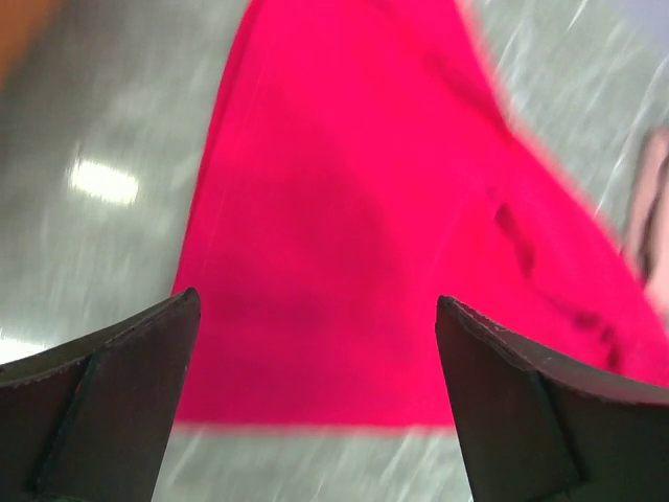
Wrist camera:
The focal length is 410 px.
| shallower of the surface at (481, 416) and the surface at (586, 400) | the surface at (586, 400) |
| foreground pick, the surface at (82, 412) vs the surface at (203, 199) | the surface at (82, 412) |
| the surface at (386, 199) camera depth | 303mm |
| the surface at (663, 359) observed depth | 431mm |
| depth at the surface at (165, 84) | 235mm |
